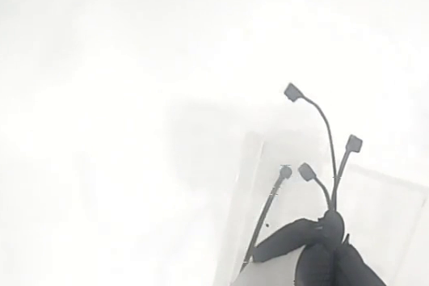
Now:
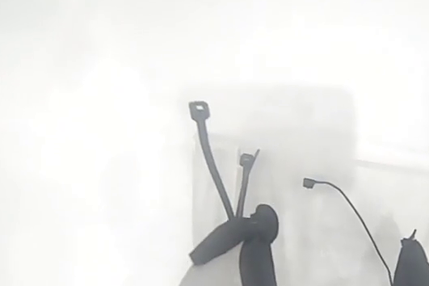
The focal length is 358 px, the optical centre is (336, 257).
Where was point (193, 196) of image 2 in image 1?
[191, 179]
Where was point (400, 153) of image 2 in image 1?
[370, 142]
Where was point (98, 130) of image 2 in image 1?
[106, 119]
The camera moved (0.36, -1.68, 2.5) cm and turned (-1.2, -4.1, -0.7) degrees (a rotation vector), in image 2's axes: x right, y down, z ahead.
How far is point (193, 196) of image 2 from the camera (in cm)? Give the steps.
Match in image 1: (191, 179)
Lens distortion: small
With the camera's turn undone = (191, 179) rotated by (1.2, 4.1, 0.7) degrees = (220, 172)
Disparity in x = 220 − 193 = 27 px
Pixels from centre = 220 − 336 = -116 px
Depth = (focal length × move right − pixels from centre × move ahead) / disparity = (358 × 0.36 − (-116) × 2.5) / 27 = (128.88 − (-290)) / 27 = 418.88 / 27 = 15.5 cm
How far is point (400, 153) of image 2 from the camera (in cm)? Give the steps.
Match in image 1: (370, 142)
Lens distortion: small
With the camera's turn undone = (370, 142) rotated by (1.2, 4.1, 0.7) degrees = (398, 133)
Disparity in y = 133 − 153 = -20 px
Pixels from centre = 133 − 257 = -124 px
Depth = (focal length × move down − pixels from centre × move ahead) / disparity = (358 × (-1.68) − (-124) × 2.5) / (-20) = (-601.44 − (-310)) / (-20) = -291.44 / (-20) = 14.6 cm
